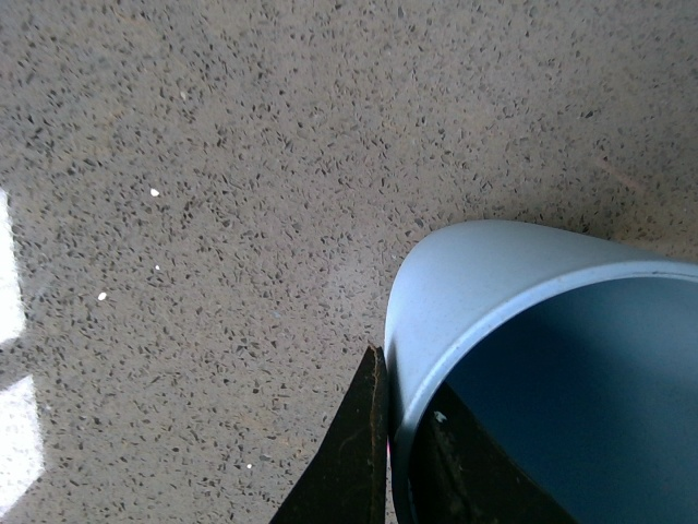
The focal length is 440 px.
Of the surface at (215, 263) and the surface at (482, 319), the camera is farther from the surface at (215, 263).
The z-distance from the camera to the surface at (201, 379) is 0.179 metres.
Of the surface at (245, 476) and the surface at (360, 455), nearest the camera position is the surface at (360, 455).
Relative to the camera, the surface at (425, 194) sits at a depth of 0.186 metres.
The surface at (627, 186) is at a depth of 0.200 metres.
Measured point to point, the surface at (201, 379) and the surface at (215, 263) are 0.048 metres apart.
